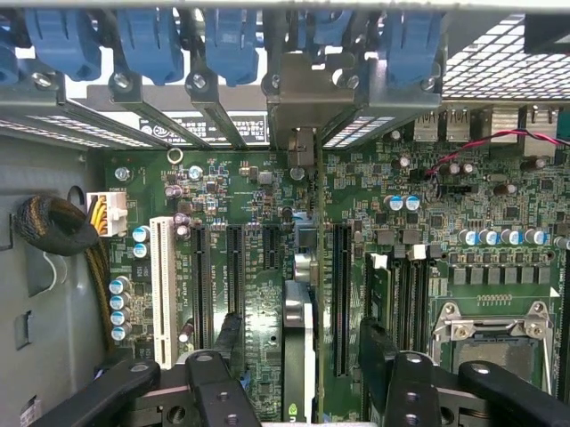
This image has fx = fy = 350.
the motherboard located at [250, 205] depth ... 20.4 centimeters
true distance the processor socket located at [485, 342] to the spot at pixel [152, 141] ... 22.4 centimeters
